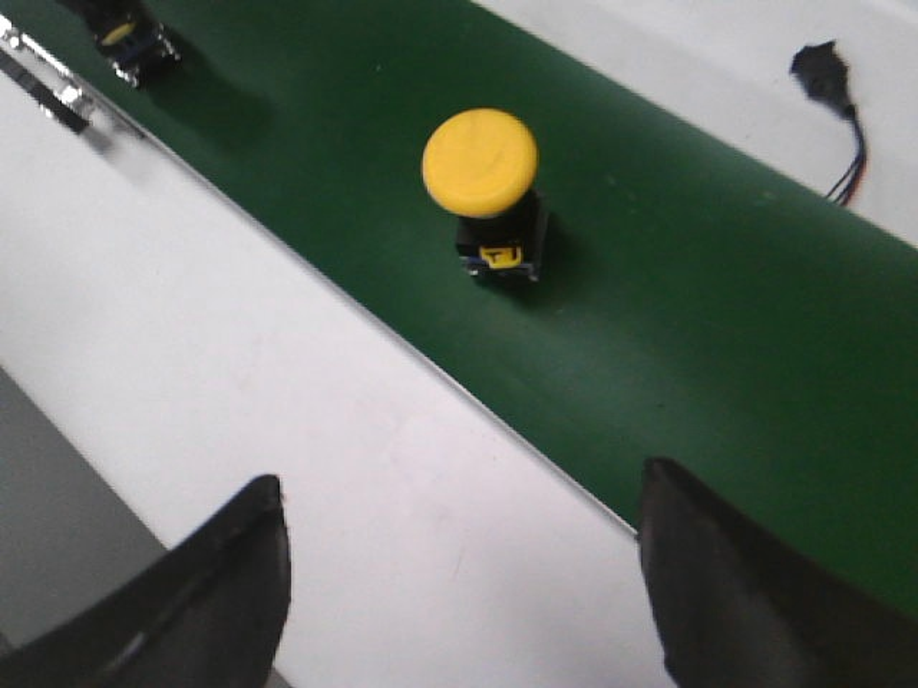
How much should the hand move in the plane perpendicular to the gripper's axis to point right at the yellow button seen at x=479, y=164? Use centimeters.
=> 0.4 cm right and 4.2 cm up
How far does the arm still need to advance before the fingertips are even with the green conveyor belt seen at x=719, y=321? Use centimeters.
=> 15.6 cm
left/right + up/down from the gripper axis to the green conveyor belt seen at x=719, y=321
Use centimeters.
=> 9.6 cm right and 2.2 cm down
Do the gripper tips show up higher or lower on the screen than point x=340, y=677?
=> higher
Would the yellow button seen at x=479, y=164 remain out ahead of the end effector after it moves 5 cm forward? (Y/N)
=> Y
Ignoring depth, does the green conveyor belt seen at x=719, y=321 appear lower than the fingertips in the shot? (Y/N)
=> N
